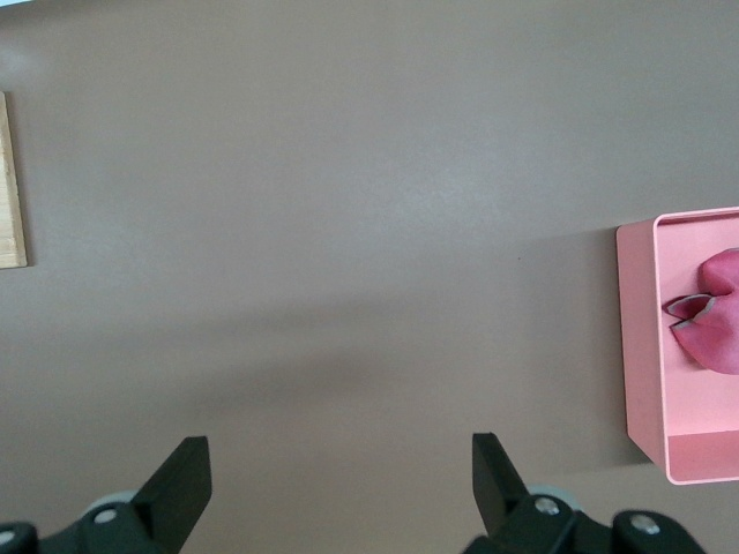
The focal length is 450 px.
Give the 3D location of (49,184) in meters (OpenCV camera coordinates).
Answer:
(-0.445, -0.130, 0.609)

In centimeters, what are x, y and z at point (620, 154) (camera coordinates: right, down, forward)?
(33.1, -16.6, 59.1)

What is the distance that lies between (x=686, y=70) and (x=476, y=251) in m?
0.359

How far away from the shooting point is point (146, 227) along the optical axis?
612 millimetres

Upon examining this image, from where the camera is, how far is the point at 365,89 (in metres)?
0.591

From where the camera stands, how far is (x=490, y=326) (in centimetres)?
61.3

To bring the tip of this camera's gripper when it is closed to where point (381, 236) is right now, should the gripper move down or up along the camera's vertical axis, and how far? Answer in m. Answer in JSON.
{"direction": "up", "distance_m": 0.118}

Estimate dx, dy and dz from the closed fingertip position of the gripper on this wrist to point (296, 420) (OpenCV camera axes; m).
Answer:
(-0.096, 0.140, 0.464)

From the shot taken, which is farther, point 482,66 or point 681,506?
point 681,506

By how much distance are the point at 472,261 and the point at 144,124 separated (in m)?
0.482

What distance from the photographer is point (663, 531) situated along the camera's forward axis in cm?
9.2

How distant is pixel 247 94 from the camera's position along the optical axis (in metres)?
0.594

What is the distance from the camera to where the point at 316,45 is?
58.7 centimetres

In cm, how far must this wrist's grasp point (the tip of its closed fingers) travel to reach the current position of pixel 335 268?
45.5

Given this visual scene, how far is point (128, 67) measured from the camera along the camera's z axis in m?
0.595

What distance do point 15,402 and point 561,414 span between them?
0.775m

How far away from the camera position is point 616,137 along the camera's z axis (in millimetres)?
589

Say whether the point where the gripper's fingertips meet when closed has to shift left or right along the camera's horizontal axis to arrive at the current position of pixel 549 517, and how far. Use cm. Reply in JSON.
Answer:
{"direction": "right", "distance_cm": 5.1}

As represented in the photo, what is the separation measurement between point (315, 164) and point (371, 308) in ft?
0.685

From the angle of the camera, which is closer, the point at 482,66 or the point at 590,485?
the point at 482,66

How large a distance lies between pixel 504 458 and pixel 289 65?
58.9cm

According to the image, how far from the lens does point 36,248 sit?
61.6 centimetres

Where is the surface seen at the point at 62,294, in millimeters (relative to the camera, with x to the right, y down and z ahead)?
(-434, 23, 621)

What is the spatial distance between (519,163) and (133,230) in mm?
533
